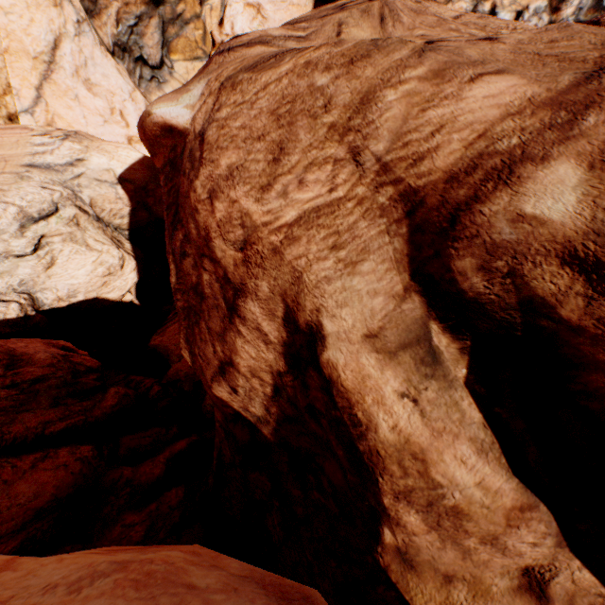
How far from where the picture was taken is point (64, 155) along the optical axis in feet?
39.5

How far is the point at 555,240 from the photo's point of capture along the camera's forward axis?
311 centimetres

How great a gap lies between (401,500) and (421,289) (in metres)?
2.69

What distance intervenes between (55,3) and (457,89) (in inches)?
754

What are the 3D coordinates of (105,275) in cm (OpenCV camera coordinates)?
(-862, -118, 1323)

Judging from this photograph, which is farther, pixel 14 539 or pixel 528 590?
pixel 14 539

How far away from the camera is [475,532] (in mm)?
3771

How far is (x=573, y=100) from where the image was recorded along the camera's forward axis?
13.0 ft

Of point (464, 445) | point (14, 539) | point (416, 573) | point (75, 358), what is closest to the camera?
point (464, 445)

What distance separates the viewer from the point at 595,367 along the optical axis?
298 centimetres

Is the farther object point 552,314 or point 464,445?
point 464,445

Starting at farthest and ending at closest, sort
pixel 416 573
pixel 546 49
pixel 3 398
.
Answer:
pixel 3 398 → pixel 546 49 → pixel 416 573

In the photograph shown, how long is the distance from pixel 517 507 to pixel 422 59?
241 inches

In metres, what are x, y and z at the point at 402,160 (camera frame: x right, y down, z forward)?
(1.36, -1.94, 4.13)

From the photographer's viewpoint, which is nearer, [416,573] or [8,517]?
[416,573]

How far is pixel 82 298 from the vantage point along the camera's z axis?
1320cm

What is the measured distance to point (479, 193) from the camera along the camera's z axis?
3596mm

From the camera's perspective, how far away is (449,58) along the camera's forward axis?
4.55 m

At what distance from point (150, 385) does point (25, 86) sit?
14554 millimetres

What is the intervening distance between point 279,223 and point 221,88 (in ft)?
10.2

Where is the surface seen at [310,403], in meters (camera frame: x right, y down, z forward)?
(0.13, 1.61, 4.83)

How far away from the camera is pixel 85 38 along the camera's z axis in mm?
14883

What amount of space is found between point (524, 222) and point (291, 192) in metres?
2.99
